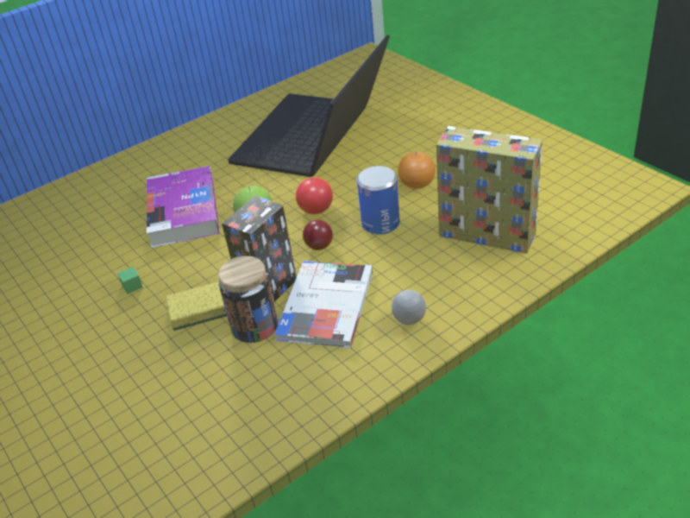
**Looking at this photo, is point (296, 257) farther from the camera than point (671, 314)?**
No.

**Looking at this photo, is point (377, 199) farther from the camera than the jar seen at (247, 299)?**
Yes.

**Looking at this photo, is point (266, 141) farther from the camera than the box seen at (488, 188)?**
Yes.

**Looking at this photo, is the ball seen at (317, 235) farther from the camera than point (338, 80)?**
No.

